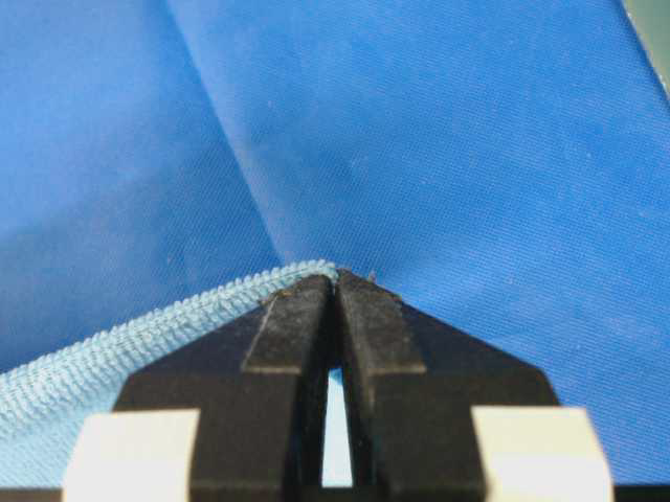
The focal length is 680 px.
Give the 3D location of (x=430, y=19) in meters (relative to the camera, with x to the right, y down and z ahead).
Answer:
(0.041, -0.099, 0.280)

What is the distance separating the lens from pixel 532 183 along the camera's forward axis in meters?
0.268

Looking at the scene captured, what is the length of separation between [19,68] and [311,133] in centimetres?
11.7

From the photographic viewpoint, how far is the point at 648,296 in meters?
0.261

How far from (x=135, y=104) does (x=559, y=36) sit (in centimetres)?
17.4

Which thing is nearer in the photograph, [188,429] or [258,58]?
[188,429]

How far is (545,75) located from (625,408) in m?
0.225

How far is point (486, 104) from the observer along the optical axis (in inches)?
10.78

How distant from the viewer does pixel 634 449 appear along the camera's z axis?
0.255 feet

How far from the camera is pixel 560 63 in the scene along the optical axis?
279mm

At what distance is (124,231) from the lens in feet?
0.838

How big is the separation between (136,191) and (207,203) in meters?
0.027

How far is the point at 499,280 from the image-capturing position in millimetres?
259

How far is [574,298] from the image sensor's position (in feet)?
0.851

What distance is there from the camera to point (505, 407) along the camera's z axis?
8.5 cm

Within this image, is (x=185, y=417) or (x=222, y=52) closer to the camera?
(x=185, y=417)

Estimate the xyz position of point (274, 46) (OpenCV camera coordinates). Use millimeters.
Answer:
(-23, -86, 273)

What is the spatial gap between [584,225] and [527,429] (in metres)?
0.204

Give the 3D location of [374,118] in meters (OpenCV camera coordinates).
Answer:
(0.017, -0.056, 0.270)

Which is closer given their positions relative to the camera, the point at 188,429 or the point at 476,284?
the point at 188,429

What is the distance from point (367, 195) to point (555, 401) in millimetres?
187
